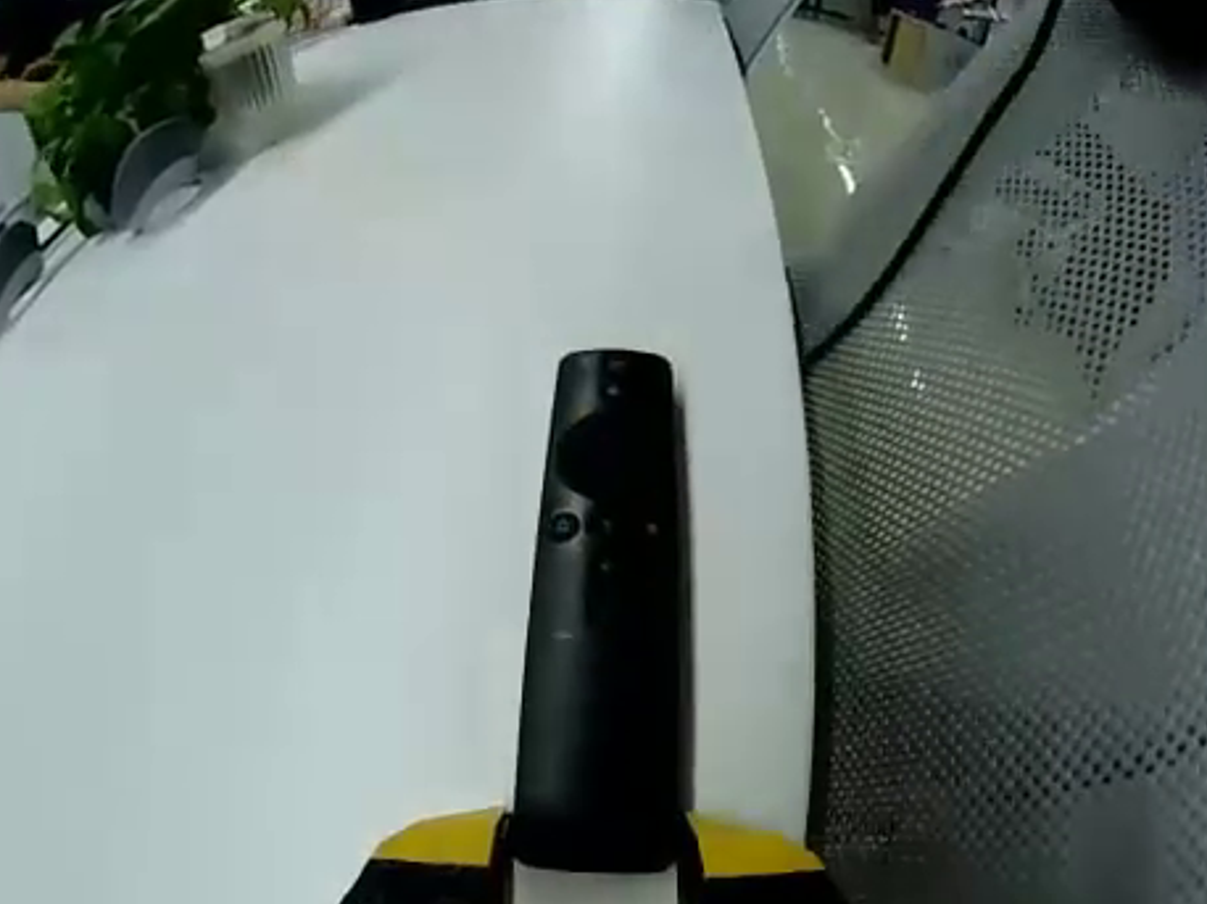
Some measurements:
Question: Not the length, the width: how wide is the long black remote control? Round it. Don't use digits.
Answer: three centimetres

